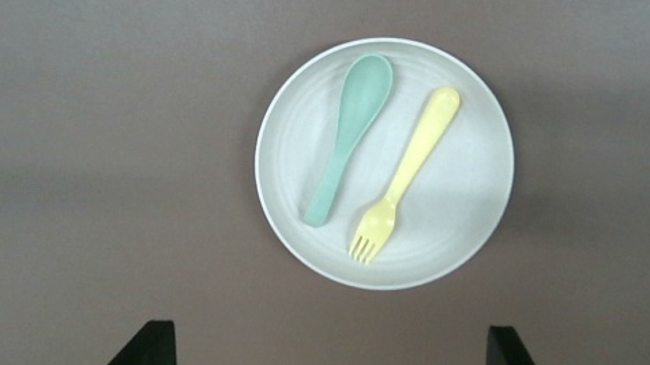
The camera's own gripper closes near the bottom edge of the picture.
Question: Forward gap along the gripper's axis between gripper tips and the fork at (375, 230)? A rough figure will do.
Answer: Ignoring sideways offset, the fork at (375, 230) is ahead of the fingertips along the gripper's axis by 27 cm.

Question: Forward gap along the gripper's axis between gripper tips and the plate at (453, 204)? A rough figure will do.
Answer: Ignoring sideways offset, the plate at (453, 204) is ahead of the fingertips along the gripper's axis by 27 cm.

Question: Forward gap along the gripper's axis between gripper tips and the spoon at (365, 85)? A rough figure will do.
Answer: Ignoring sideways offset, the spoon at (365, 85) is ahead of the fingertips along the gripper's axis by 25 cm.

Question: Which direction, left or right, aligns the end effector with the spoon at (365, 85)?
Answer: The side of the gripper that the spoon at (365, 85) is on is the right.

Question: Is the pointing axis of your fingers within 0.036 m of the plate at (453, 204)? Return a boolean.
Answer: False

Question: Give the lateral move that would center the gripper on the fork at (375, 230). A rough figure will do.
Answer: The side-to-side move that centers the gripper on the fork at (375, 230) is 2 cm to the right.

